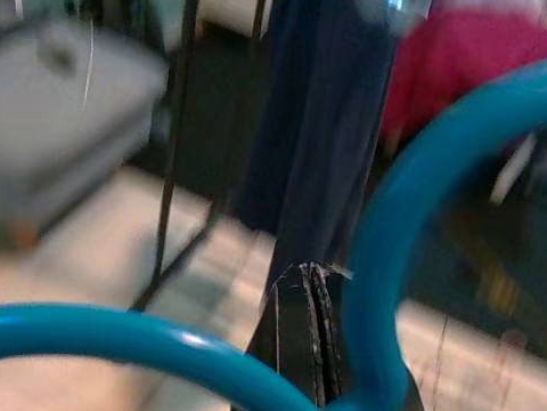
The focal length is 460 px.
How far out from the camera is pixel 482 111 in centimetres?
6.5

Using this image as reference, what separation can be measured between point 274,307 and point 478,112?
0.051 m

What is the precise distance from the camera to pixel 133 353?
67 millimetres

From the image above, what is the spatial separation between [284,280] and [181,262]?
0.937m

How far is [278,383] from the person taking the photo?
62 millimetres

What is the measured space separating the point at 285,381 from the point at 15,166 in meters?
0.894

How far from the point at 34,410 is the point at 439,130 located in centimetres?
94.8

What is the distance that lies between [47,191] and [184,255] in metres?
0.306

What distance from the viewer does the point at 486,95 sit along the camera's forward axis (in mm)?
67

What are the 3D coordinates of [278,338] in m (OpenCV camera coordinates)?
(0.001, 0.023, 0.081)

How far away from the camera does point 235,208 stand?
732 millimetres

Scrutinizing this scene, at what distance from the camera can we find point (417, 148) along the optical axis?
6.8cm

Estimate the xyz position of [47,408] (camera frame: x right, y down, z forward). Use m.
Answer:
(-0.409, 0.365, 0.818)

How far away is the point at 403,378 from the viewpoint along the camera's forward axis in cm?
6.7

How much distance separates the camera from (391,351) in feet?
0.221

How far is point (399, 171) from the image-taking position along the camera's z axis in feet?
0.228

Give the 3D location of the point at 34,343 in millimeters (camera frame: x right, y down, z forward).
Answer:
(-37, 21, 70)
